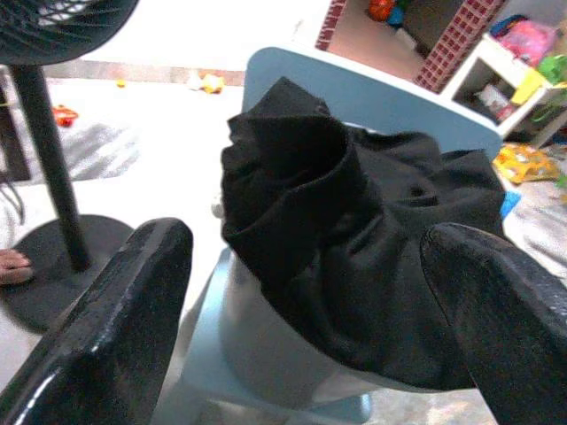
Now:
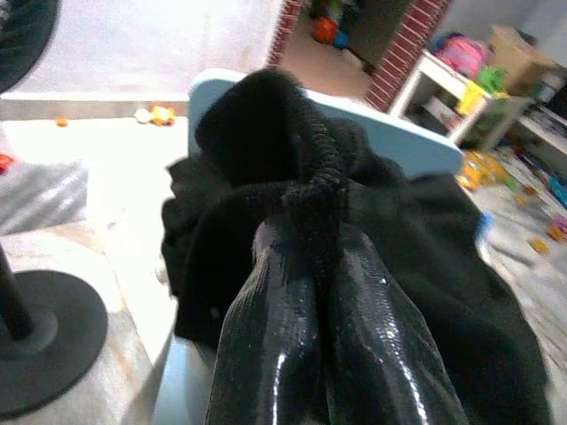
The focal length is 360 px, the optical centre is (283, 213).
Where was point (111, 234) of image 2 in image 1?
[159, 190]
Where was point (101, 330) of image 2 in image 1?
hidden
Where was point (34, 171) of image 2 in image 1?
[95, 126]
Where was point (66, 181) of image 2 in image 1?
[122, 139]
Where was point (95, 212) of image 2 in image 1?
[148, 168]
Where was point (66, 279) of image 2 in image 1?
[119, 226]
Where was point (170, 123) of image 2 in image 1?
[219, 91]
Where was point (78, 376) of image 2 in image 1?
hidden
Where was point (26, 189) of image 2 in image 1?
[88, 143]
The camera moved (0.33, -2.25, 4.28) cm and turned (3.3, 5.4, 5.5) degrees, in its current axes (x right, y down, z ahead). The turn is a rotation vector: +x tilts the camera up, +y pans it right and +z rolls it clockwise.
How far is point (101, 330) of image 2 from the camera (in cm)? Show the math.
In image 1: hidden, so can't triangulate
Depth ≈ 75.4 cm
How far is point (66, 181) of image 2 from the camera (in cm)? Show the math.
In image 1: (122, 139)
Lens distortion: small
Without the rotation = (122, 139) rotated by (-3.3, -5.4, -5.5) degrees = (75, 175)
Disparity in x = 75 − 66 = 9 px, too small to triangulate
Depth ≈ 98.8 cm
